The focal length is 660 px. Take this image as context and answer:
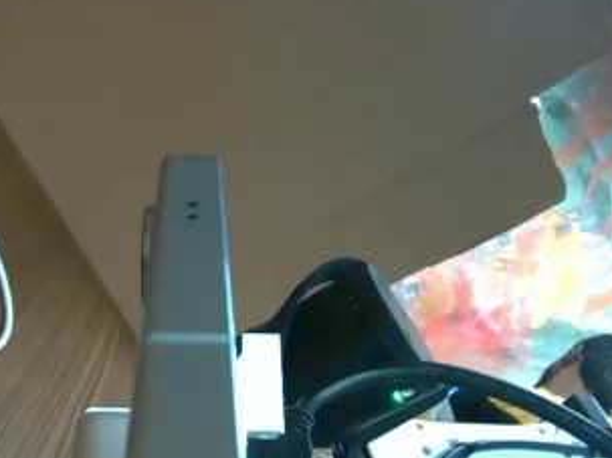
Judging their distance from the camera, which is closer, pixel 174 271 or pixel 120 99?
pixel 174 271

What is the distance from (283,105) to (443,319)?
1.765m

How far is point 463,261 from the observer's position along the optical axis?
2468 mm

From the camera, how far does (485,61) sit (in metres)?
0.907

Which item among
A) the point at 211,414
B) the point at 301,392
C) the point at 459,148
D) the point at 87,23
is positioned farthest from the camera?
the point at 459,148

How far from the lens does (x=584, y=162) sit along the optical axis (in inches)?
94.34

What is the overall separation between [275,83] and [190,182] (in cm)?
79.1

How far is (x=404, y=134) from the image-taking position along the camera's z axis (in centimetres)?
92.8

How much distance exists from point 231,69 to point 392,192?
0.280 metres

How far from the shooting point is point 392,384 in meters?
0.248

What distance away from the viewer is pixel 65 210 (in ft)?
3.042

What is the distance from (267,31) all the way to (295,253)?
1.012ft

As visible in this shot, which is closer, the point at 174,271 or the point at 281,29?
the point at 174,271

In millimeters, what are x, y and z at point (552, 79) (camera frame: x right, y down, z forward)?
(309, -190, 923)

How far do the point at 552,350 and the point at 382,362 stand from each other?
2.502m

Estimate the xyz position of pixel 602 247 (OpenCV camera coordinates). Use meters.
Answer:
(1.004, 0.069, 2.473)

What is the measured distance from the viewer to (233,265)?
0.966 meters

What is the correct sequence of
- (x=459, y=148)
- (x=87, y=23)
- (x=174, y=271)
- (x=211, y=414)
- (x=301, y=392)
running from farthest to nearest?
(x=459, y=148), (x=87, y=23), (x=301, y=392), (x=174, y=271), (x=211, y=414)

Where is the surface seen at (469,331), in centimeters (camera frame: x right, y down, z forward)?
(58.6, 38.2, 253.1)

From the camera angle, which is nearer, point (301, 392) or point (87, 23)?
point (301, 392)

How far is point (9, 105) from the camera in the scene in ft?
2.884

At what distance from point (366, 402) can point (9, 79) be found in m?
0.801

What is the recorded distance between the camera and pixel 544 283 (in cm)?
250.0
